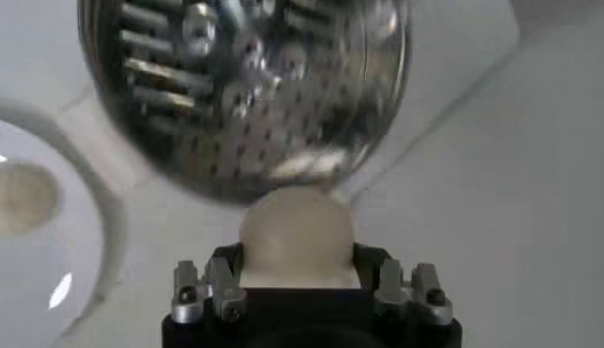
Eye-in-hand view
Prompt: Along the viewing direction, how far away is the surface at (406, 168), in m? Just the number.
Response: 0.673

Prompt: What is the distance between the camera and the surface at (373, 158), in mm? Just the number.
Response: 641

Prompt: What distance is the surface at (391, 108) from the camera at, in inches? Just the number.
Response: 14.7

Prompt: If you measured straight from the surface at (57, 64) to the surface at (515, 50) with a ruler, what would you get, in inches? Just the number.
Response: 30.4

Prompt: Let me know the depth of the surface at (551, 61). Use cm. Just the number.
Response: 78.0

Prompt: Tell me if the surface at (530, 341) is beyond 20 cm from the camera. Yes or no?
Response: Yes

